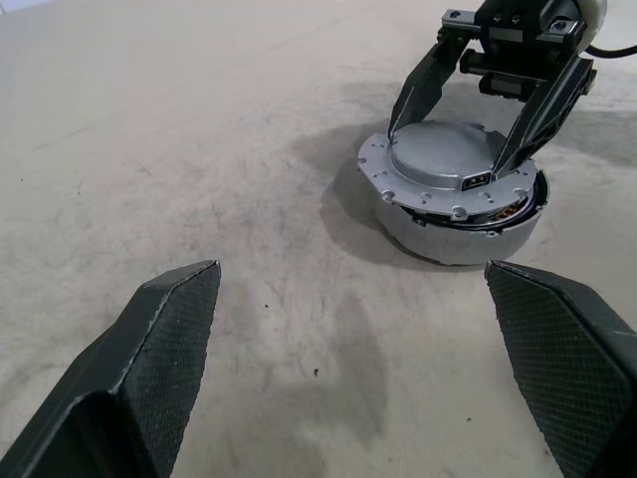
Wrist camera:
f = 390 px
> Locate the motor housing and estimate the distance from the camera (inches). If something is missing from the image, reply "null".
469,224, 7.2 inches
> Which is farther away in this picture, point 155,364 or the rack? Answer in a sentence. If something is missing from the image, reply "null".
null
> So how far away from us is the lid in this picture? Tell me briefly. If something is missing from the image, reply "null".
Looks like 7.7 inches.
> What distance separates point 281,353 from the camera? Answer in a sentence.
It's roughly 6.8 inches from the lens.
